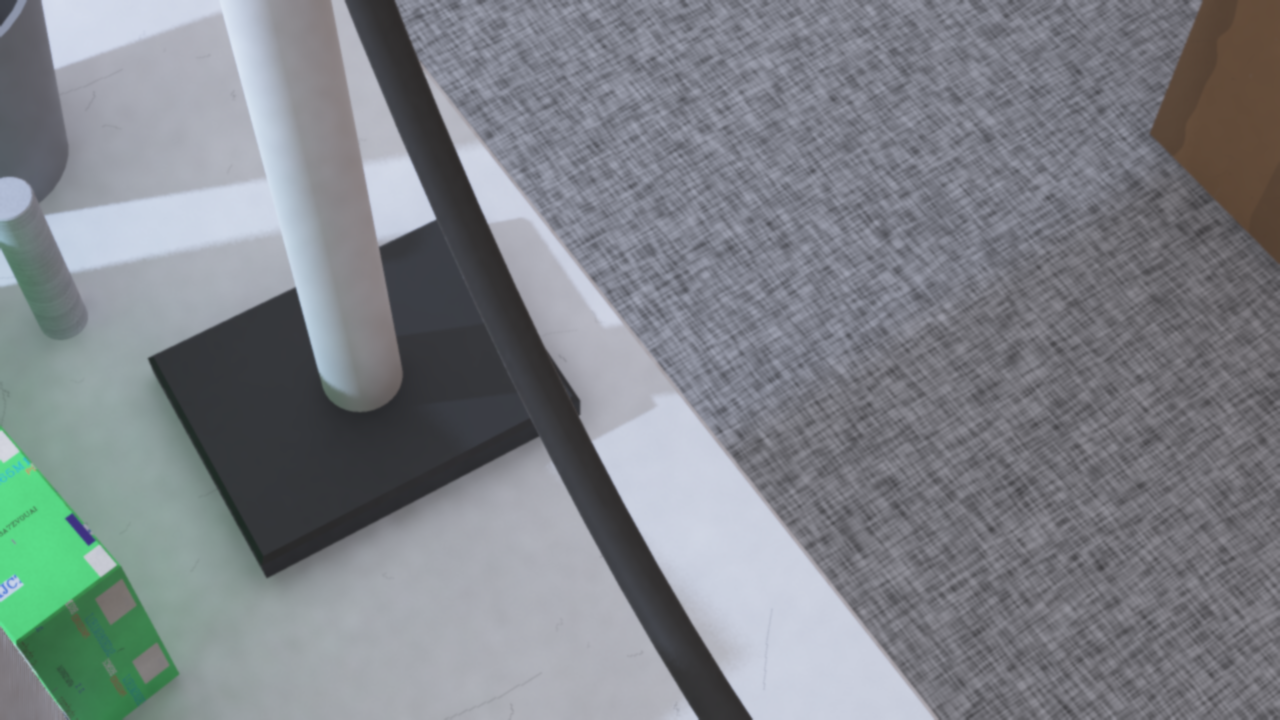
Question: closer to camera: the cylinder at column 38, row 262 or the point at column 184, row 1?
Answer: Going with the cylinder at column 38, row 262.

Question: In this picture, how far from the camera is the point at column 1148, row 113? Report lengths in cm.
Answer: Somewhere near 172.8 cm.

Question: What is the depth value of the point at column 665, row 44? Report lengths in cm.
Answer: Its depth is about 175.9 cm.

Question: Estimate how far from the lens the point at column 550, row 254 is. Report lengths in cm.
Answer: Somewhere near 74.2 cm.

